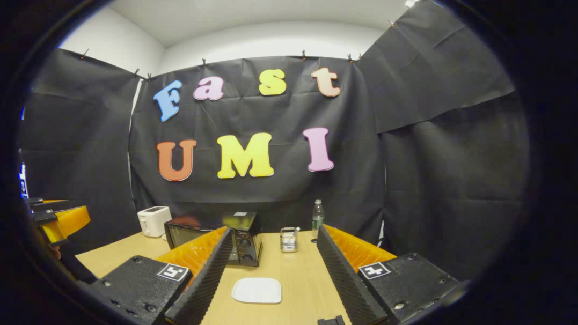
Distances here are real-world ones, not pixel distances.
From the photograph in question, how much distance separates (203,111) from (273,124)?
542mm

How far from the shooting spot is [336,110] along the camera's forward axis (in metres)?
1.107

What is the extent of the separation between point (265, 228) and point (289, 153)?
560mm

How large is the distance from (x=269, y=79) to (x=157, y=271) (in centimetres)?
138.5

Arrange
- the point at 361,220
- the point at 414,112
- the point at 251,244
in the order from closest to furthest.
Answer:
the point at 251,244 → the point at 414,112 → the point at 361,220

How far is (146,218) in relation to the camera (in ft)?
2.087

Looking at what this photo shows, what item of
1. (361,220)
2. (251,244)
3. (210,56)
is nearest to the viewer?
(251,244)

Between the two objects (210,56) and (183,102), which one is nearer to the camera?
(183,102)

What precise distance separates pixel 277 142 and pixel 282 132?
0.269 ft

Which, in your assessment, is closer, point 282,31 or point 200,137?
point 200,137

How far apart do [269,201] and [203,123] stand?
2.513ft

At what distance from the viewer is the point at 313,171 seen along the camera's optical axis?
3.412 feet

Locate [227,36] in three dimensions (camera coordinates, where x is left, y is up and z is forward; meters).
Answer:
(0.682, 1.718, 1.427)

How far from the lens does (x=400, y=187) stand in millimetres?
848

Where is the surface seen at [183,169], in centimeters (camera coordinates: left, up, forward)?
(71.0, -5.7, 100.8)

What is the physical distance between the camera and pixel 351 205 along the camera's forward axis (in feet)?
3.267

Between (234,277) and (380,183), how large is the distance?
99.4 centimetres

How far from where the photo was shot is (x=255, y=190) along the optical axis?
1037 mm

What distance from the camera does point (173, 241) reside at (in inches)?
18.63

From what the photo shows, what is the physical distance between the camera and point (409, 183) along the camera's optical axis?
783 millimetres

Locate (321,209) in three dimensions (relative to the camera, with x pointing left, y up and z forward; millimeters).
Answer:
(-159, -258, 795)

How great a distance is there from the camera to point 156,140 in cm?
103.9
